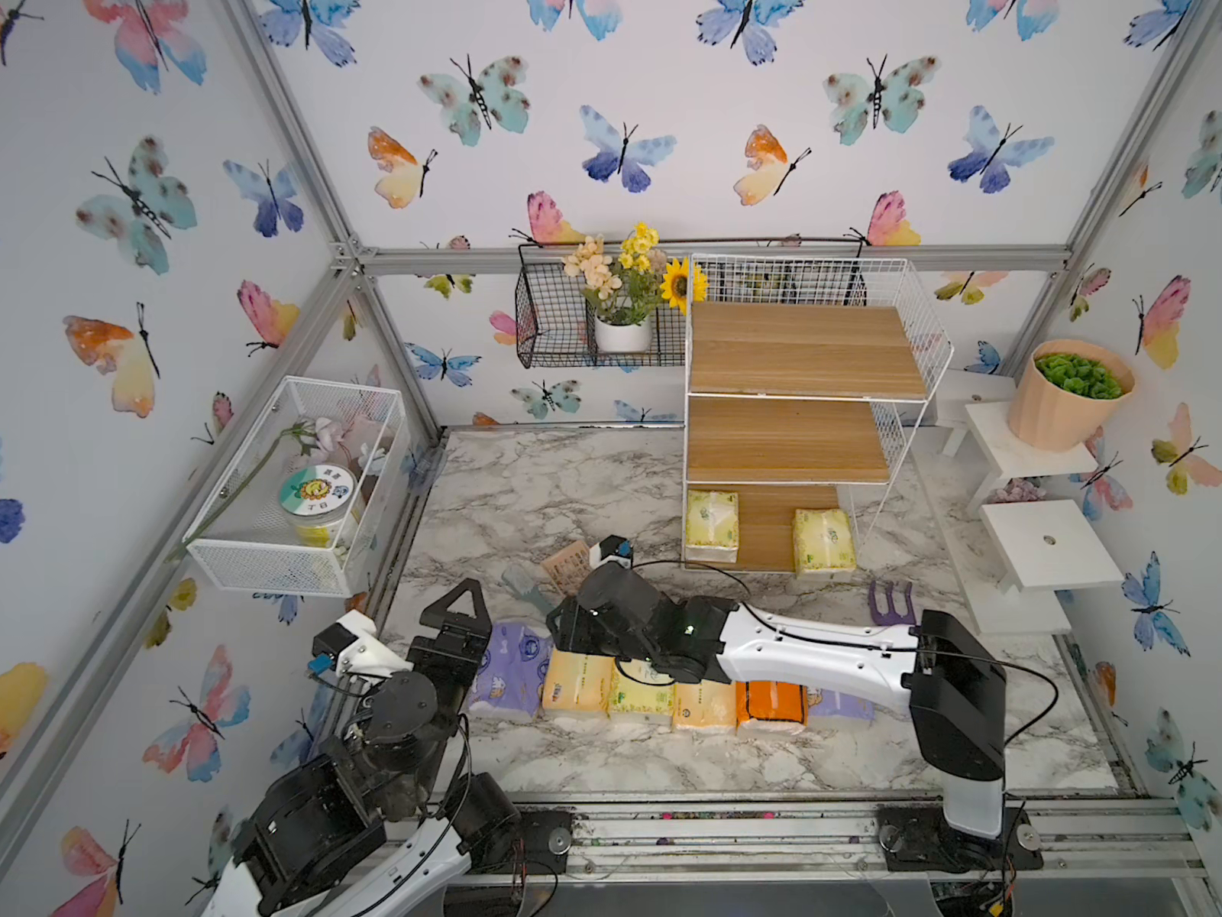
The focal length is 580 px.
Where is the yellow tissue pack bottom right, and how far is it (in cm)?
(823, 537), 98.8 cm
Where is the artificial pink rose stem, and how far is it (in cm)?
(363, 422), 79.8 cm
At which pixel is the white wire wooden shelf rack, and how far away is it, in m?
(809, 383), 0.709 m
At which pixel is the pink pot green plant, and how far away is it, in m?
(1067, 393), 0.788 m
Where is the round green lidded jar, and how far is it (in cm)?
(316, 499), 65.6 cm
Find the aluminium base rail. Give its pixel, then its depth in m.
(1116, 835), 0.766 m
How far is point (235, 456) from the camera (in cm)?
65.2
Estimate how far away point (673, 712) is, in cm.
81.8
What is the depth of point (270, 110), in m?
0.768
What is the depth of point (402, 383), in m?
1.130
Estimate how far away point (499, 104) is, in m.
0.799
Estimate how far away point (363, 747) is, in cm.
41.3
